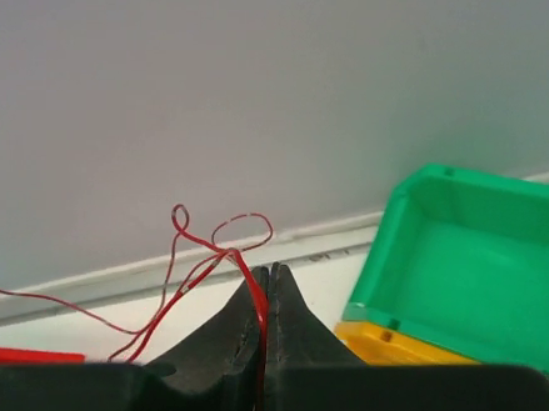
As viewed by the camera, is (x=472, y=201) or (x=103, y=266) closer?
(x=472, y=201)

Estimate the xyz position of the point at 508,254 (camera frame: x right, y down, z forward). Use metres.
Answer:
(0.177, 0.037, 0.367)

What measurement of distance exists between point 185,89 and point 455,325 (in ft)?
0.836

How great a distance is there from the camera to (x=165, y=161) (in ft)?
1.273

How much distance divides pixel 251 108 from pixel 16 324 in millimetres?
419

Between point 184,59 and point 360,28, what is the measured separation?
0.106 m

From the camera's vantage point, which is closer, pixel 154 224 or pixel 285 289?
pixel 285 289

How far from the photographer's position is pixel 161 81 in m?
0.316

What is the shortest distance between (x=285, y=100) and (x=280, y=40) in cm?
5.0

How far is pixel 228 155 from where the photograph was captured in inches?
15.01

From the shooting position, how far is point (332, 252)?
0.445 meters

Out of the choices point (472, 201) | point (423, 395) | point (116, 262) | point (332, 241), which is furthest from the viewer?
point (116, 262)

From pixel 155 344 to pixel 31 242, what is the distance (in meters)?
0.166

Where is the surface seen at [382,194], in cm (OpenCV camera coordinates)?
(9.3, -1.0, 42.5)

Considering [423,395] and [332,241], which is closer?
[423,395]

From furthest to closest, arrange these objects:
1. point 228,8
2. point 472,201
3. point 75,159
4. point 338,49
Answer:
point 75,159 > point 472,201 > point 338,49 > point 228,8

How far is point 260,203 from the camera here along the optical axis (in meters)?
0.438

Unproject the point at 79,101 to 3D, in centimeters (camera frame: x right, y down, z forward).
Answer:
(-12.9, -6.9, 33.1)

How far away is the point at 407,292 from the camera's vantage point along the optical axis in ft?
1.272

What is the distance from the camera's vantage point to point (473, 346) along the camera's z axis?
0.908 ft

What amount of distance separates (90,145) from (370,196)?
0.757 ft

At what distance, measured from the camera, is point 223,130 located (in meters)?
0.355

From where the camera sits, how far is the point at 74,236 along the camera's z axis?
0.493m
